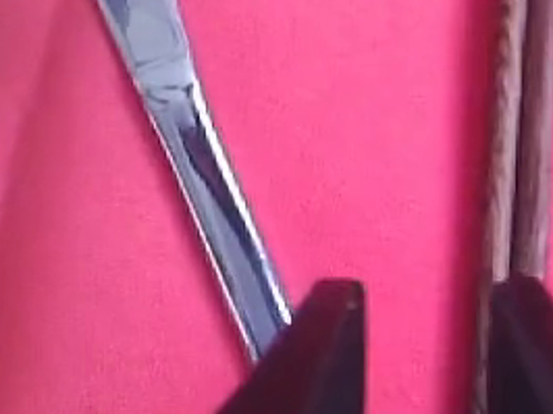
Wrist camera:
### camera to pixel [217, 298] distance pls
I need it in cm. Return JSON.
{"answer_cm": 19.5}

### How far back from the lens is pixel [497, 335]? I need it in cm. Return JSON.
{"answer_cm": 10.4}

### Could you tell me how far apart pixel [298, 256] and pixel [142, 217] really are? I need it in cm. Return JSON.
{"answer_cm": 2.9}

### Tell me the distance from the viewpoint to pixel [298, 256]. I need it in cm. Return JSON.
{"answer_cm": 19.1}

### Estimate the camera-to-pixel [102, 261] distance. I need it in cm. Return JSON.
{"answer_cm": 19.7}

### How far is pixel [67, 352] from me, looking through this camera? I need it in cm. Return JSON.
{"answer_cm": 20.2}

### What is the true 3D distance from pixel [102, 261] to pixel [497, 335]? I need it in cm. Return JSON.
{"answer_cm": 10.7}

